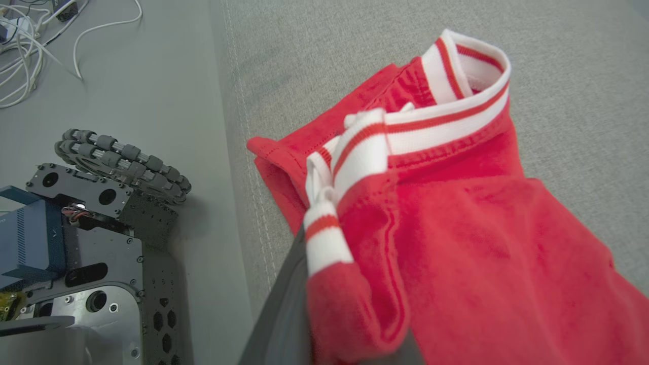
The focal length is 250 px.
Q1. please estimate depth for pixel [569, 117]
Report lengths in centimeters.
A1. 17.7 cm

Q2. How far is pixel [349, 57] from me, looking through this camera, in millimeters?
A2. 219 mm

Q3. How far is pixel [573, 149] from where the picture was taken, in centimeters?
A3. 16.8 cm

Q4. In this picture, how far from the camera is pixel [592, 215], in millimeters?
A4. 149 mm

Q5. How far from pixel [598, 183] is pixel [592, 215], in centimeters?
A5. 2.6 cm

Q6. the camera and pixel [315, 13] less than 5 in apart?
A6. No

